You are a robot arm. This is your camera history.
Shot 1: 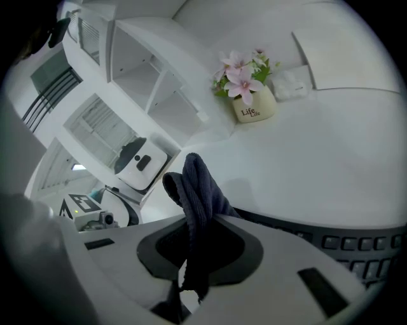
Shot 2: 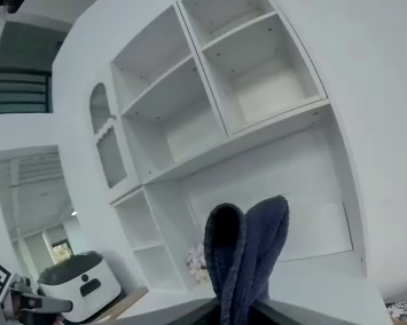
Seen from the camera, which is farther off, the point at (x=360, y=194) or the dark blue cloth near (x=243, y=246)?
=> The point at (x=360, y=194)
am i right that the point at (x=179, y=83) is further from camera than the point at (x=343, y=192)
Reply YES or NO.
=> YES
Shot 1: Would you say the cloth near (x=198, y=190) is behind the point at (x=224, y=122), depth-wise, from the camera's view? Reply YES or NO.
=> NO
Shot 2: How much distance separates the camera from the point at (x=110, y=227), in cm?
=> Approx. 130.9 centimeters
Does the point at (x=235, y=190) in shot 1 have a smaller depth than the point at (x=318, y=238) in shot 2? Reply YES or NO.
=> YES
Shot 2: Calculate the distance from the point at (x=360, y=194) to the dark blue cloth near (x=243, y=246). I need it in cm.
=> Approx. 44.5 centimeters
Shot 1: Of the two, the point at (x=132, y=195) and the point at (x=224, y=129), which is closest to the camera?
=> The point at (x=224, y=129)
